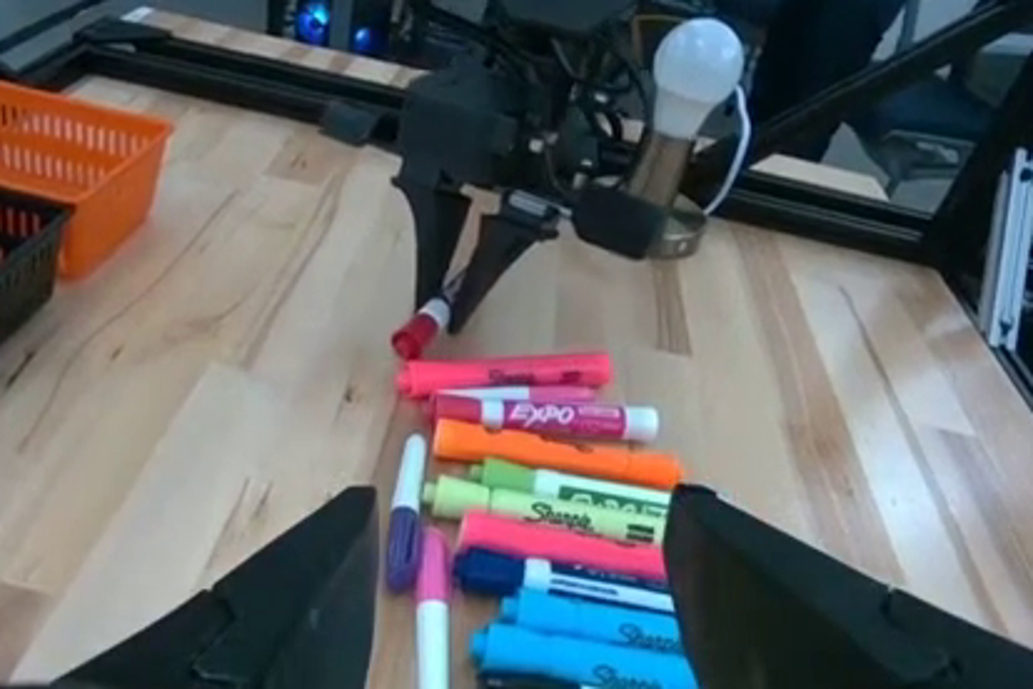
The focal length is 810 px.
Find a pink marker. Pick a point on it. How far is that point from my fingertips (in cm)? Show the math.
Where the fingertips would meet: pixel (529, 528), depth ≈ 11.0 cm
Pink marker: pixel (552, 418), depth ≈ 40.5 cm
Forward = object depth − fingertip depth = 40.5 − 11.0 = 29.5 cm
Right of the fingertips ≈ 3.9 cm
Down from the fingertips ≈ -0.3 cm
Distance = √(forward² + right² + down²) = √(29.5² + 3.9² + (-0.3)²) = 29.8 cm
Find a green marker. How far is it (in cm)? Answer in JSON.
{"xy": [457, 495], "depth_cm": 35.2}
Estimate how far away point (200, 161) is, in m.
0.58
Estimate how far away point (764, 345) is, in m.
0.53
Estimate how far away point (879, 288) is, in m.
0.63
